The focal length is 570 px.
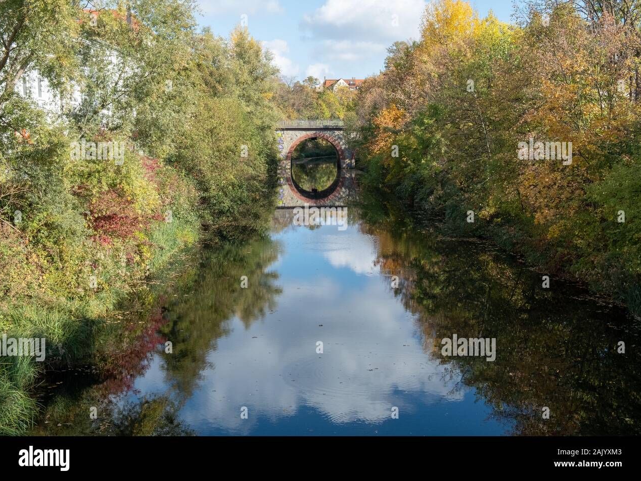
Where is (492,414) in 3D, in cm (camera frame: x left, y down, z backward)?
(-299, 303, -989)

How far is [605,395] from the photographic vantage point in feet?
34.3

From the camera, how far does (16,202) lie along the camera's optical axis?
12099 millimetres

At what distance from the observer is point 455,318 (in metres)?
14.9

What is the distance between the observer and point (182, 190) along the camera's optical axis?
2411cm

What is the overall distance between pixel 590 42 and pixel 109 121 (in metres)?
14.4

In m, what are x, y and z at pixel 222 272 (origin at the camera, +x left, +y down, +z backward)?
(3.44, 1.14, -19.97)

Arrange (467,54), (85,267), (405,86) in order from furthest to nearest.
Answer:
(405,86), (467,54), (85,267)

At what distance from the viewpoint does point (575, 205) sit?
15.1 m

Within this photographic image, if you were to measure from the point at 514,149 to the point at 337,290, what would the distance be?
7421 mm

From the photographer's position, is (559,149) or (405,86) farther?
(405,86)

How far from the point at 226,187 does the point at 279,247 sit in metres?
8.01

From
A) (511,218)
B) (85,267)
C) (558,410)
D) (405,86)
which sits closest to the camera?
(558,410)

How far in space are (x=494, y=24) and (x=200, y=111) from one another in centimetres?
1682

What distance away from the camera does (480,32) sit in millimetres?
32379

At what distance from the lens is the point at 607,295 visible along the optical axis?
15285mm

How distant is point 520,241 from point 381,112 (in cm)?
2192

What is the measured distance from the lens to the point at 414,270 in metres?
20.1

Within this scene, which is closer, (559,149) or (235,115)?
(559,149)

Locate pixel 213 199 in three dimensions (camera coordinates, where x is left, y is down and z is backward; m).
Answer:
(5.75, -2.20, -30.53)

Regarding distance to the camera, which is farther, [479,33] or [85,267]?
[479,33]

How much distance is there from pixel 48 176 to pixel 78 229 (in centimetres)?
141

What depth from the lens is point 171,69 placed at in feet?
58.2
